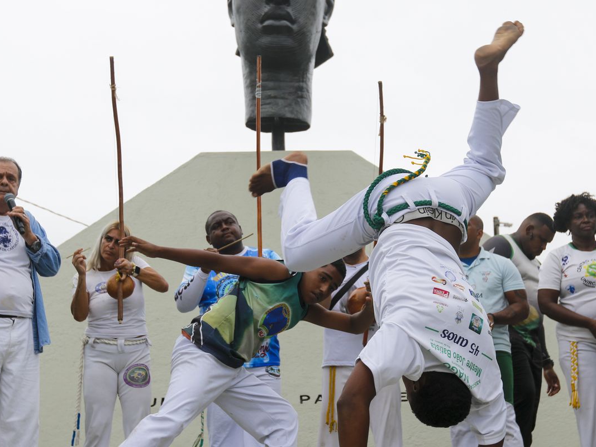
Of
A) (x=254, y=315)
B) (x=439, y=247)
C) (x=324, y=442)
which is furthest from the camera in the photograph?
(x=324, y=442)

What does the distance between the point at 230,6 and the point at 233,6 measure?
26cm

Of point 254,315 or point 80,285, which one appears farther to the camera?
point 80,285

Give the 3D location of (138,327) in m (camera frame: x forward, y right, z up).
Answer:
(4.70, -0.89, -0.58)

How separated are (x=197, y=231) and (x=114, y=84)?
2.29 m

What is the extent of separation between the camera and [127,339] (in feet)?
15.2

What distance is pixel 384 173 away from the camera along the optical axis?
3078 mm

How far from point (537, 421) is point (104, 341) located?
10.2ft

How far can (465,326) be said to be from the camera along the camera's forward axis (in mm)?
2773

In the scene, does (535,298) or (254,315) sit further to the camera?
(535,298)

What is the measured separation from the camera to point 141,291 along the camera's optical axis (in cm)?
483

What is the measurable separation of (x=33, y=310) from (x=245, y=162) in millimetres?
3191

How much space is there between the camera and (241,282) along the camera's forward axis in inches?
145

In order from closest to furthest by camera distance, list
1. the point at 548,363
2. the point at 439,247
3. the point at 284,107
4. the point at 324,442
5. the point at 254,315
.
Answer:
1. the point at 439,247
2. the point at 254,315
3. the point at 324,442
4. the point at 548,363
5. the point at 284,107

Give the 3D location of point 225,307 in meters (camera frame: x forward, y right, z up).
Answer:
(3.61, -0.31, -0.36)

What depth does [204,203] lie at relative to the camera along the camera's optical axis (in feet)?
22.7

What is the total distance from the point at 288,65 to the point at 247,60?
379mm

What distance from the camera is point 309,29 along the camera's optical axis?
25.0ft

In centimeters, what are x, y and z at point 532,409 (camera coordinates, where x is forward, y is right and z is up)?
(490, 134, -107)

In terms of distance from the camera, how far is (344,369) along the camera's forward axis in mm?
4569

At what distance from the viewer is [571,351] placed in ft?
15.8

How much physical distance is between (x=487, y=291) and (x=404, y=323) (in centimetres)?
219

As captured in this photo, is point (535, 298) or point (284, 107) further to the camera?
point (284, 107)
